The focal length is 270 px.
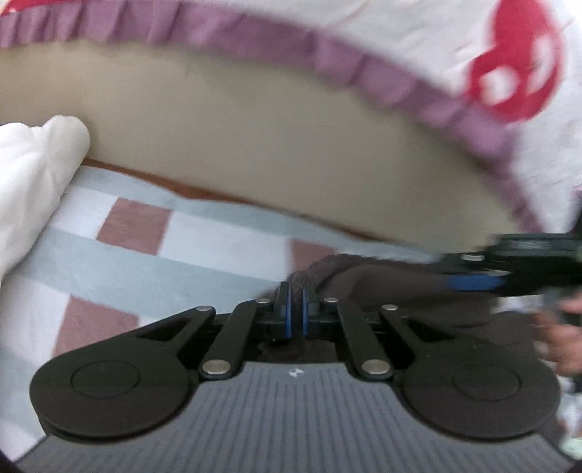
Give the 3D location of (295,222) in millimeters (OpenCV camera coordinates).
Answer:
(-1, -15, 356)

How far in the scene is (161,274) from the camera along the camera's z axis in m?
0.23

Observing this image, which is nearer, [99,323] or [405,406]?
[405,406]

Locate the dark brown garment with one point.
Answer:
(382, 287)

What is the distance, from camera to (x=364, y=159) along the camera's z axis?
31.8cm

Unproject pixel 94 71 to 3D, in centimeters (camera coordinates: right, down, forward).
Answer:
(-24.0, -19.3, 21.1)

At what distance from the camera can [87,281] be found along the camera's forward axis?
0.19m

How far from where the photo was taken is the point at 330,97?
26.5 cm

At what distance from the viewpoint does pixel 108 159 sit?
0.30 meters

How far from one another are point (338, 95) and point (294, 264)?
0.19 meters

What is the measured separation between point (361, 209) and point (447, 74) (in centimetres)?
21.6

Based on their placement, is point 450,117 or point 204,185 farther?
point 204,185

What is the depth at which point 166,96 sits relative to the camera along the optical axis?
0.827 feet

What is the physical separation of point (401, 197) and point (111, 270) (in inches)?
14.26

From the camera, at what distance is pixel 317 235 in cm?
35.5

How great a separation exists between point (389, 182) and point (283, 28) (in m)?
0.23

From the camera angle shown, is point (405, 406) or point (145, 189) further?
point (145, 189)

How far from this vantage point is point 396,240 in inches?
16.31
